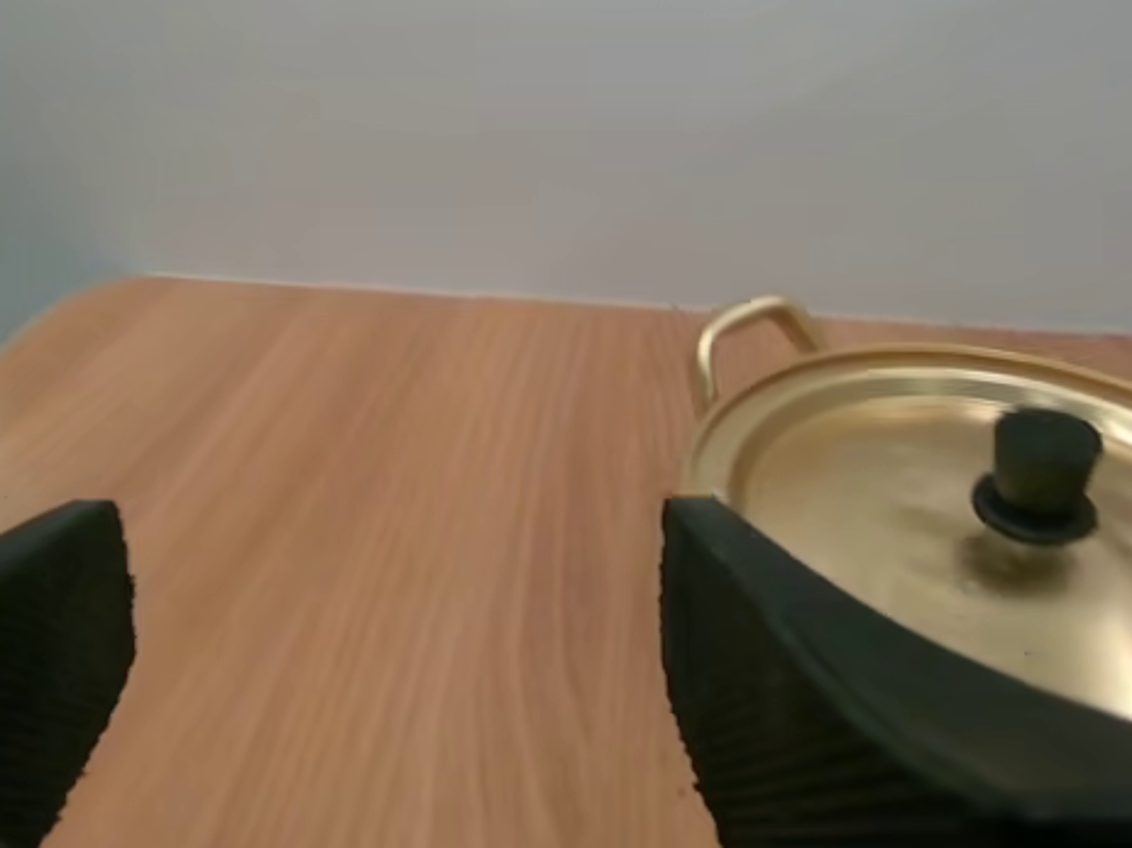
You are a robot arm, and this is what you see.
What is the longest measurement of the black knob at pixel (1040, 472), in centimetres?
3 centimeters.
